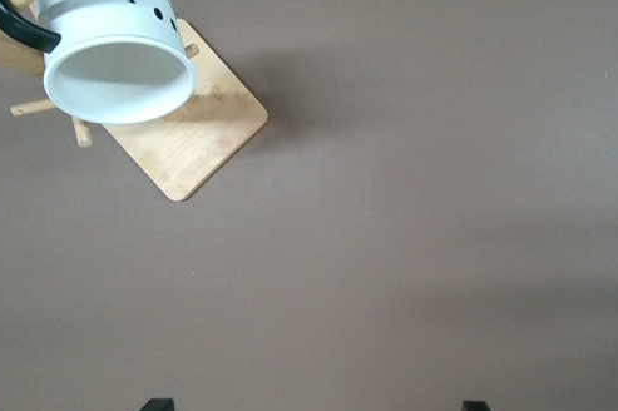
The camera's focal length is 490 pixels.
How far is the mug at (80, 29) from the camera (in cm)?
31.2
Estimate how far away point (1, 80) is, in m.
0.598
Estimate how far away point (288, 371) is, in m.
0.615
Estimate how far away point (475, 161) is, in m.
0.573
